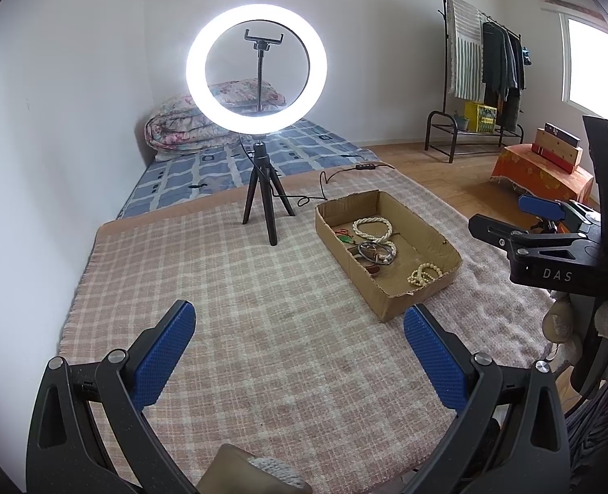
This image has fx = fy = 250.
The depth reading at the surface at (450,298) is 37.3 cm.
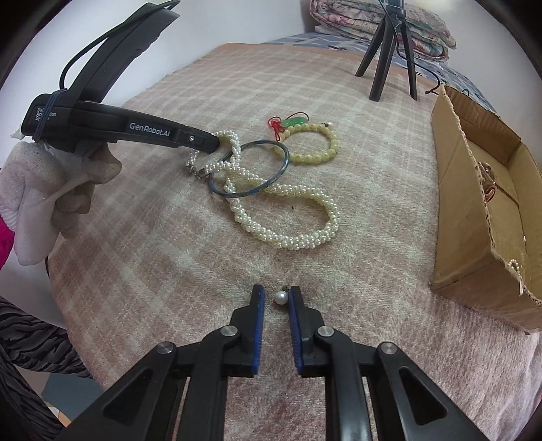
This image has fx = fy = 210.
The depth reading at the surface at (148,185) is 18.0 cm.
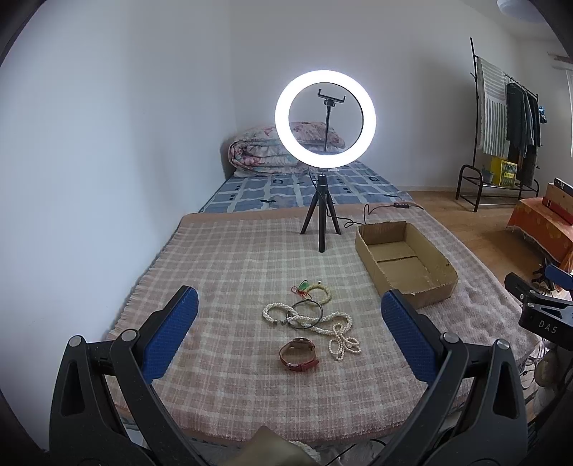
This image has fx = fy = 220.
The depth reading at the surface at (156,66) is 49.3 cm.
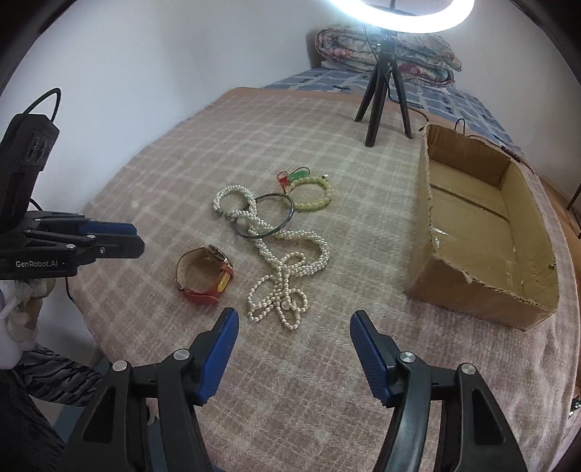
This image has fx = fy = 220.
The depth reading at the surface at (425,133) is 22.7 cm.
